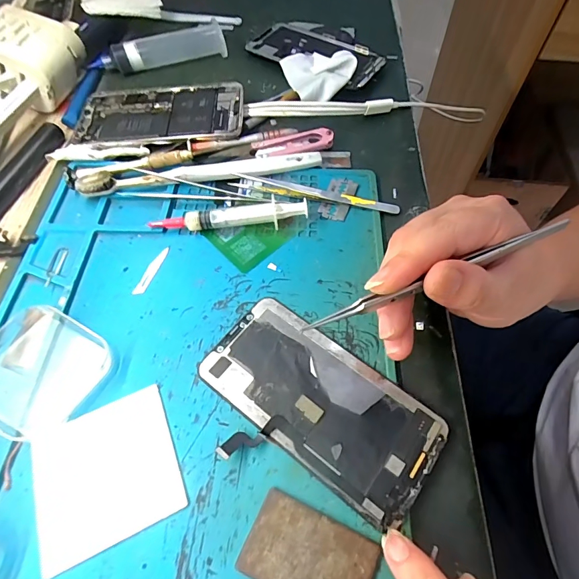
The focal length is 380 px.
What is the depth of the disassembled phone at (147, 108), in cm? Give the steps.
Edge pixels: (79, 119), (243, 109)
Actual size across the view ≈ 14.4 cm
Size in pixels = √((243 - 79)² + (119 - 109)²) = 164 px
Distance = focal length · actual size / size in pixels = 380 · 14.4 / 164 = 33.4 cm
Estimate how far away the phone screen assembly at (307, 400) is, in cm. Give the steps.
Edge pixels: (231, 329), (424, 483)
Actual size across the view ≈ 14.1 cm
Size in pixels = √((424 - 231)² + (483 - 329)²) = 247 px
Distance = focal length · actual size / size in pixels = 380 · 14.1 / 247 = 21.7 cm
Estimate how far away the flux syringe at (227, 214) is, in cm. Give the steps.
Edge pixels: (149, 222), (307, 216)
Actual size across the view ≈ 11.6 cm
Size in pixels = √((307 - 149)² + (222 - 216)²) = 158 px
Distance = focal length · actual size / size in pixels = 380 · 11.6 / 158 = 27.9 cm
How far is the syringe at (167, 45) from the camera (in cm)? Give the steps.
Edge pixels: (90, 66), (225, 42)
Actual size across the view ≈ 13.6 cm
Size in pixels = √((225 - 90)² + (66 - 42)²) = 137 px
Distance = focal length · actual size / size in pixels = 380 · 13.6 / 137 = 37.7 cm
